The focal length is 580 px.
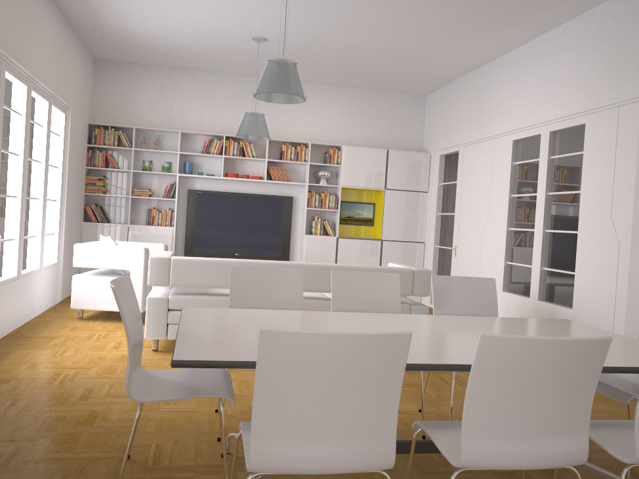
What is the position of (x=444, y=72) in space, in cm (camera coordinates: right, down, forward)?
(180, -241, 836)

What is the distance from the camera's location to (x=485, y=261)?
7.55 meters

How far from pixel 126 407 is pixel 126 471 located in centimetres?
94

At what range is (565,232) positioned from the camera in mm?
6016

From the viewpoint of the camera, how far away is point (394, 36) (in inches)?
271

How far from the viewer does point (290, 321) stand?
9.87ft

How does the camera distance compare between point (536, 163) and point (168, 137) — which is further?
point (168, 137)

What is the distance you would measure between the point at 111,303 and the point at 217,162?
3.49 metres

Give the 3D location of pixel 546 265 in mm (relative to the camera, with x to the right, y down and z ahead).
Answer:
(2454, 283, 6311)

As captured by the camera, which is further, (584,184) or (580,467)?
(584,184)

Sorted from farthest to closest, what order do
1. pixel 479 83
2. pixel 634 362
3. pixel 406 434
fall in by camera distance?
pixel 479 83 > pixel 406 434 > pixel 634 362

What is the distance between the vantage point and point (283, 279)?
149 inches

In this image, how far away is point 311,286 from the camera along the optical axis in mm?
5345

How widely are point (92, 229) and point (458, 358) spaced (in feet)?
24.0

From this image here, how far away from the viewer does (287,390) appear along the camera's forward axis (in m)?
1.78

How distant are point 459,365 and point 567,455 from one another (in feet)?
1.58

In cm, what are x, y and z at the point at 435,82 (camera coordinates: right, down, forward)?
(179, -243, 895)

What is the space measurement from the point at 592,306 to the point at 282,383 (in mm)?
4587

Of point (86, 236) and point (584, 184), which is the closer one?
point (584, 184)

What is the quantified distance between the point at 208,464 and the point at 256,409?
132cm

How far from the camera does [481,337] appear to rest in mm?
1853

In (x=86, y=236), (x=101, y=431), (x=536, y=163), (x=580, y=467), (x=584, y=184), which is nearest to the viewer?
(x=580, y=467)

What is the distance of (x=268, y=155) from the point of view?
30.6 feet
